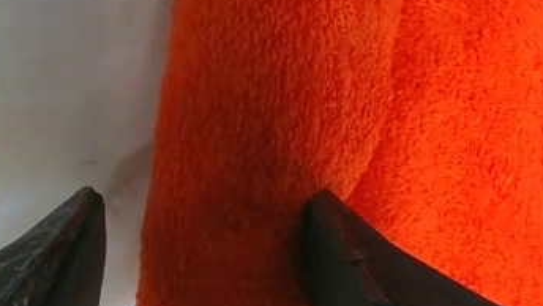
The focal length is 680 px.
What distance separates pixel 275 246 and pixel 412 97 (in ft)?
0.178

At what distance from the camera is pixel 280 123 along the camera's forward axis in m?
0.136

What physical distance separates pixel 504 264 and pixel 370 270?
9.6 centimetres

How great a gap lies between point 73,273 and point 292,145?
0.049 meters

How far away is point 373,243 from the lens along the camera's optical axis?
0.111 metres

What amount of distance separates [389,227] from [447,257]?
20mm

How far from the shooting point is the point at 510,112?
7.09 inches

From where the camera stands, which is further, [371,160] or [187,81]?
[371,160]

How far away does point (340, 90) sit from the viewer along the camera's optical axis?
0.139 metres

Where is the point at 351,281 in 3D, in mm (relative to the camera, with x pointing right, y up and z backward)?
(11, -18, -98)

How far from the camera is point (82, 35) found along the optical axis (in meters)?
0.143

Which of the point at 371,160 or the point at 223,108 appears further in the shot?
the point at 371,160

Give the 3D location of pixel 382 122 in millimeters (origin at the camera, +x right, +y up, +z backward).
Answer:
(24, 7, -154)

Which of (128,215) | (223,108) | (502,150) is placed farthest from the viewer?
(502,150)

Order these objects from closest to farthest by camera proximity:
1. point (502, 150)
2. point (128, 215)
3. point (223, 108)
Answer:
1. point (223, 108)
2. point (128, 215)
3. point (502, 150)

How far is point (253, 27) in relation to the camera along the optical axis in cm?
13.3

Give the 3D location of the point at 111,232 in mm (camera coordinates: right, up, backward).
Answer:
(-37, -18, -158)

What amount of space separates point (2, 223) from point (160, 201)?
3.7cm

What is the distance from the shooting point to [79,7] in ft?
0.465

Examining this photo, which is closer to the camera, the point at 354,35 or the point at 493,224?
the point at 354,35

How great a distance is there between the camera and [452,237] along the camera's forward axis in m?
0.176

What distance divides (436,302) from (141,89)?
88 millimetres

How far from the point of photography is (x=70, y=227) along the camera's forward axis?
11.5 centimetres
